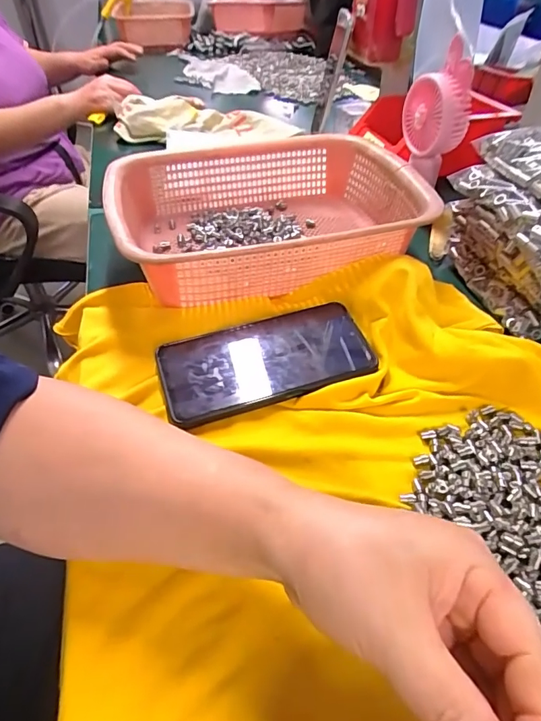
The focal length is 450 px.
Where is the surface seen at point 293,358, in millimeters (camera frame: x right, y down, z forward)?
(18, -1, 352)

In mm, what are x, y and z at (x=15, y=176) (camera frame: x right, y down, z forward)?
(-556, -400, 981)

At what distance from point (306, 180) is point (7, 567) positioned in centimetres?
51.5

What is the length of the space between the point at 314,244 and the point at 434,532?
257mm

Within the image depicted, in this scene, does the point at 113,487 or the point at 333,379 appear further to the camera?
the point at 333,379

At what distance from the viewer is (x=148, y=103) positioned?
732mm

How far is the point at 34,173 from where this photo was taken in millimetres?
1006

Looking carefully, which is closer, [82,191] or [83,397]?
[83,397]

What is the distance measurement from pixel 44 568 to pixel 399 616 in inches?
14.70

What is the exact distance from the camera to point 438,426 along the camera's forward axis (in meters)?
0.329

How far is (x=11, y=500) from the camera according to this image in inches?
9.21

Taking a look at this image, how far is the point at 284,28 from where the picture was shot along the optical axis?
4.158ft

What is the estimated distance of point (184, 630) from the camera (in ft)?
0.760

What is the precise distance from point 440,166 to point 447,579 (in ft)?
1.568

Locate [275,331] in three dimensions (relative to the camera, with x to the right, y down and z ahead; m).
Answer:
(0.004, -0.024, 0.373)

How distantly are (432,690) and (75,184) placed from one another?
1.178m

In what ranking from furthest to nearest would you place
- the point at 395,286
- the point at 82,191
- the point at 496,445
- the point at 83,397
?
the point at 82,191 > the point at 395,286 > the point at 496,445 > the point at 83,397

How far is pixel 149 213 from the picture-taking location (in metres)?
0.495

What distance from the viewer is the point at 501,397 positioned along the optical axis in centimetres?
33.9

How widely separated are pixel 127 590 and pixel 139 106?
73.3 cm

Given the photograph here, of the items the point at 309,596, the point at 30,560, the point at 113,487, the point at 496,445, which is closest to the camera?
the point at 309,596

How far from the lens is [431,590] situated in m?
0.162

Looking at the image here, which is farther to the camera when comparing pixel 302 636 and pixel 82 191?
pixel 82 191
